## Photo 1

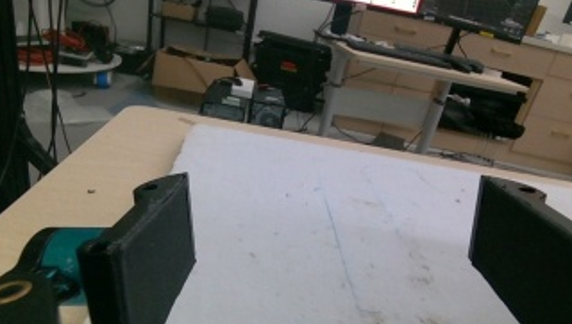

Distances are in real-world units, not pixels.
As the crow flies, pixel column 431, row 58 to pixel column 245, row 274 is 1715 millimeters.
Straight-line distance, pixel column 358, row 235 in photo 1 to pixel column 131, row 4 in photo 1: 3207 millimeters.
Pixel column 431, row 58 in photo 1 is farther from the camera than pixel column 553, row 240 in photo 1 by 1641 millimeters.
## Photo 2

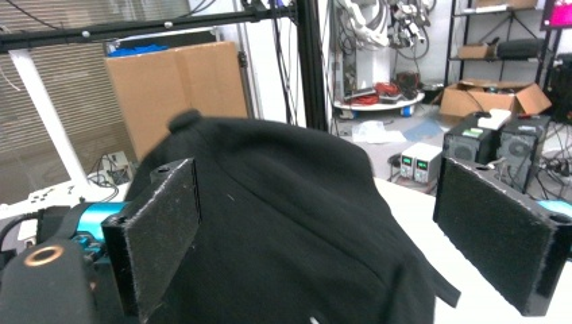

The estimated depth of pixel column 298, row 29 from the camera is 1294 millimeters.
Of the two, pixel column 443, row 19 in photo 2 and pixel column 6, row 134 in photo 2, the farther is pixel column 443, row 19 in photo 2.
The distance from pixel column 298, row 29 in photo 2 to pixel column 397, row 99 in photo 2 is 1809 millimeters.
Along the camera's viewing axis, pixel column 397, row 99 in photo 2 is 2797 millimeters out.
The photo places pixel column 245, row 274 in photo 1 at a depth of 225 millimeters.
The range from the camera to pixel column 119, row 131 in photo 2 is 2385 millimeters.
